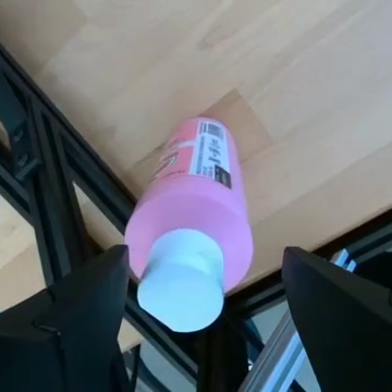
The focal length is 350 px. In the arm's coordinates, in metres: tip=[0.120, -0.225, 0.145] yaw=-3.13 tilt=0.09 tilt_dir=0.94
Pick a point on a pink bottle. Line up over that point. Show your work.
Pink bottle: pixel (192, 218)
Spot straight below the gripper: (204, 261)
Error right in the image ≈ -0.004 m
Error up in the image ≈ 0.005 m
Image right, in the arm's axes = (cos(yaw), sin(yaw)) = (cos(-3.13), sin(-3.13)) = (-1.000, -0.012)
Image up, in the arm's axes = (-sin(yaw), cos(yaw)) = (0.012, -1.000)
Move = error right × image right + error up × image up = -0.004 × (-1.000, -0.012) + 0.005 × (0.012, -1.000) = (0.004, -0.005) m
Goal = tip + move = (0.120, -0.225) + (0.004, -0.005) = (0.124, -0.230) m
Distance to move = √(0.004² + (-0.005)²) = 0.006 m
Already lined up (within 0.02 m)? 0.006 < 0.02, so yes
